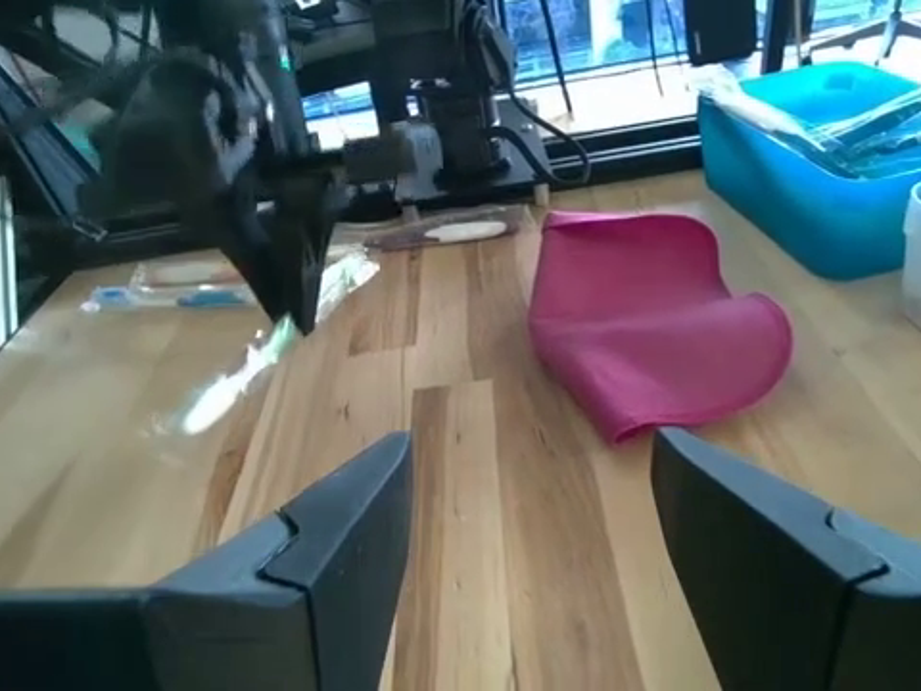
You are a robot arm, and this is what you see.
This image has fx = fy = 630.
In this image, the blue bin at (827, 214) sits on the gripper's right.
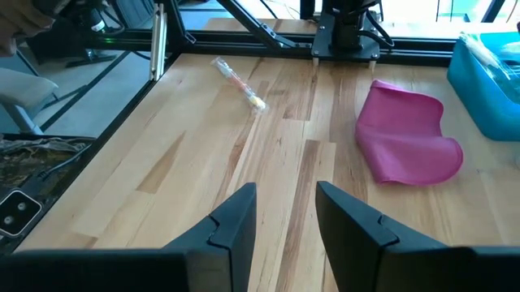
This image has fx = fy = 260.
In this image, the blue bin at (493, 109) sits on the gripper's right.
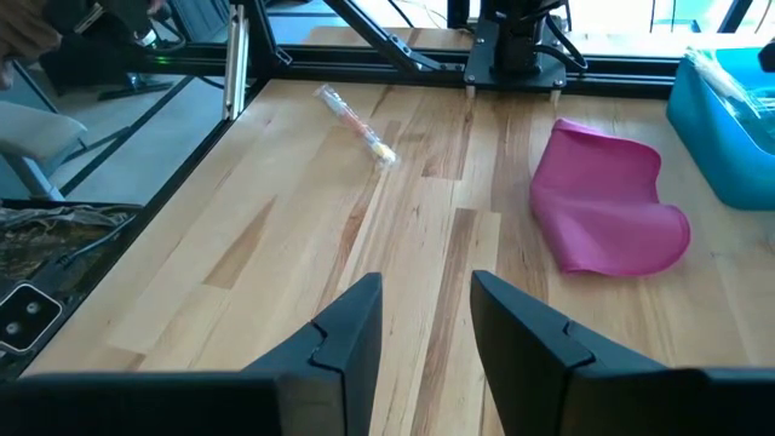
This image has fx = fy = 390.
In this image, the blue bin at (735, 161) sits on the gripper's right.
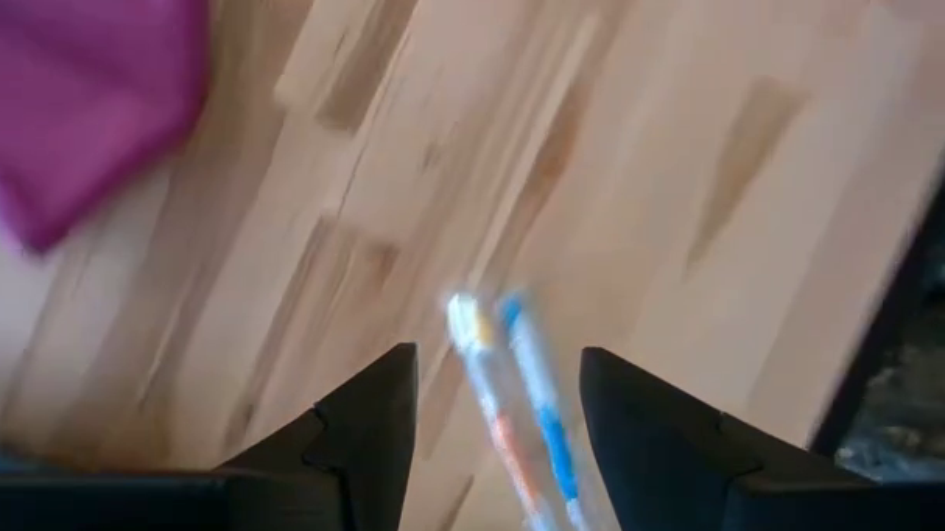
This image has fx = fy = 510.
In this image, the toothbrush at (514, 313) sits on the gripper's right.
